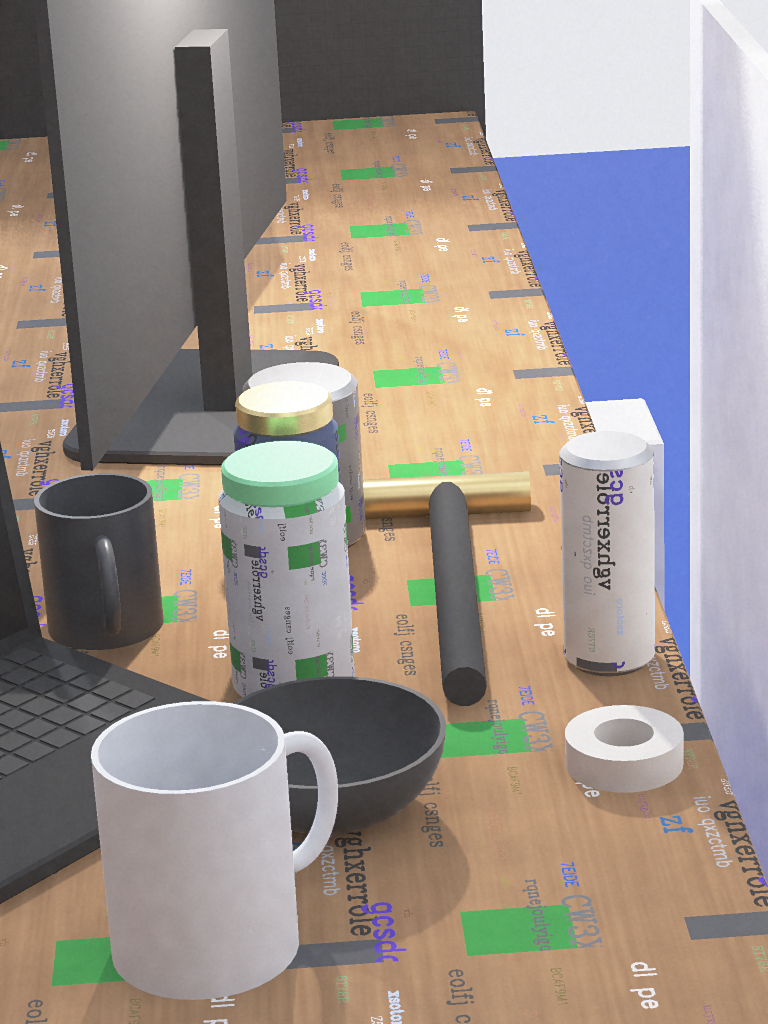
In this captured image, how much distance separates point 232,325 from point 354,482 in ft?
0.838

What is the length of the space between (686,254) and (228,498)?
3.890m

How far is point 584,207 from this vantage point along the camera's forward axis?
18.195ft

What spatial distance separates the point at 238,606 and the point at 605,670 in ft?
0.704

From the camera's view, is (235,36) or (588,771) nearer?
(588,771)

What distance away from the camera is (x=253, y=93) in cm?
200.9

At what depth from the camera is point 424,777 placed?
1.294 meters

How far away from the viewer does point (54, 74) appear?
1498 mm

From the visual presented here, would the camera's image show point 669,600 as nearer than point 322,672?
No

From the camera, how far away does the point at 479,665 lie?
1.436 meters

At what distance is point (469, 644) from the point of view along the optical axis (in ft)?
4.772

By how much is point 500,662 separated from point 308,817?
245 mm

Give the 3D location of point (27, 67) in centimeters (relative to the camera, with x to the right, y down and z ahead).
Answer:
(-37.1, -46.3, 264.9)

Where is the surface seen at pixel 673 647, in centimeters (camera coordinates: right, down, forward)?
(17.0, 8.0, 149.4)

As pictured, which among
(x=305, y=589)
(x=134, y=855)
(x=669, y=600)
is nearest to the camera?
(x=134, y=855)

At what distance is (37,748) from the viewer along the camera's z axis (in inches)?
54.62

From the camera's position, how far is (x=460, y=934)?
1.220 m
